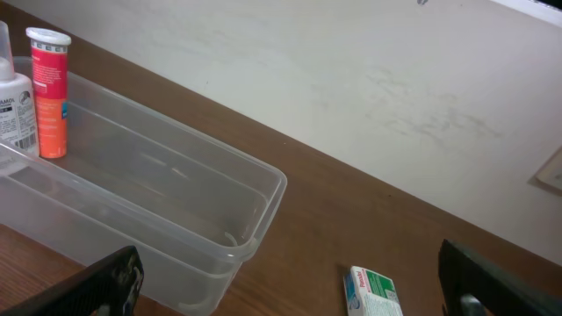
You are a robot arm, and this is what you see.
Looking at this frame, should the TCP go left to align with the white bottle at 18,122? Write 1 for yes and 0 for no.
1
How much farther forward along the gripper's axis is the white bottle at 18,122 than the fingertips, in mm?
189 mm
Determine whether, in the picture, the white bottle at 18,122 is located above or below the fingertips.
above
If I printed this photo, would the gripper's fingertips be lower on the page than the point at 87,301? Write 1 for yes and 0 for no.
0
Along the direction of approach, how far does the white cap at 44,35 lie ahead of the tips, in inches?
8.7 in
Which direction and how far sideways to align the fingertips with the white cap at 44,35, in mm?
225 mm to the left
